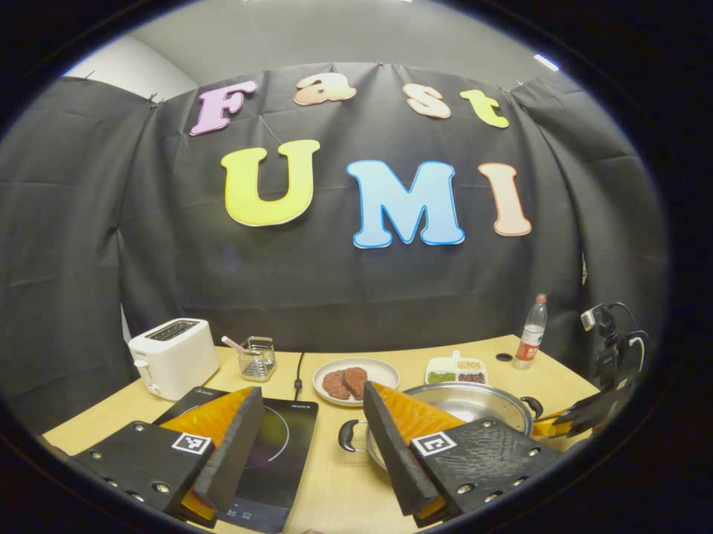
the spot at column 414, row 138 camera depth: 0.72 metres
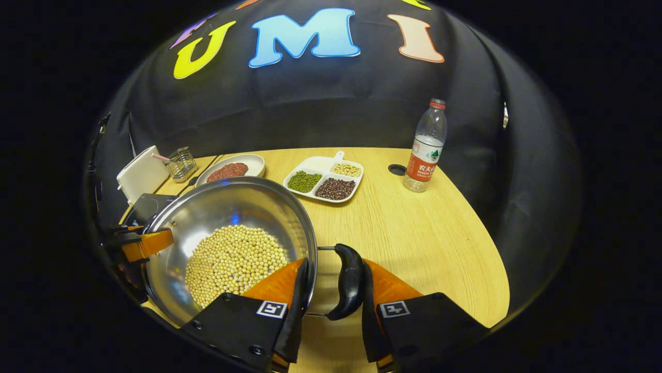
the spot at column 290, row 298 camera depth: 0.08 metres
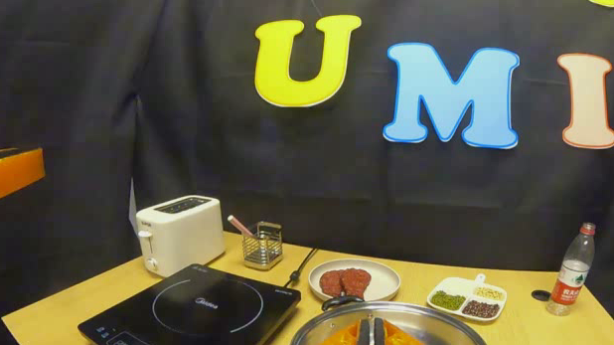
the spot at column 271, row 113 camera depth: 0.95 metres
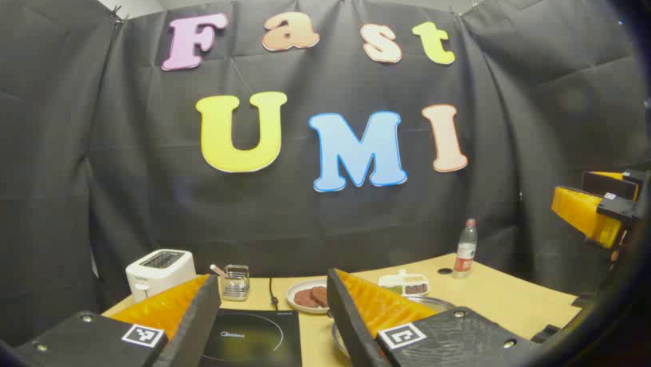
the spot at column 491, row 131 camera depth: 1.08 metres
